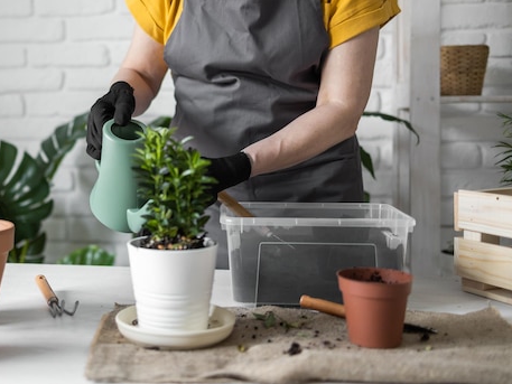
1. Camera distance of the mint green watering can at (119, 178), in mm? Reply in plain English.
Along the camera's viewing axis, the mint green watering can at (119, 178) is 1800 millimeters out.
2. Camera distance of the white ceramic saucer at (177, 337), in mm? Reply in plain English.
Along the camera's viewing axis, the white ceramic saucer at (177, 337) is 1529 millimeters out.
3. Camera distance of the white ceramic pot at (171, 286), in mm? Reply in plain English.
Along the camera's viewing axis, the white ceramic pot at (171, 286) is 1534 millimeters out.
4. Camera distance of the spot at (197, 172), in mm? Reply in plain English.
Along the camera's viewing axis, the spot at (197, 172) is 1556 millimeters out.
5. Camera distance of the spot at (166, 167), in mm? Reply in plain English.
Along the camera's viewing axis, the spot at (166, 167) is 1578 millimeters out.
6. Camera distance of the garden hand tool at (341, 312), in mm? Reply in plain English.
Along the camera's viewing axis, the garden hand tool at (341, 312) is 1648 millimeters out.
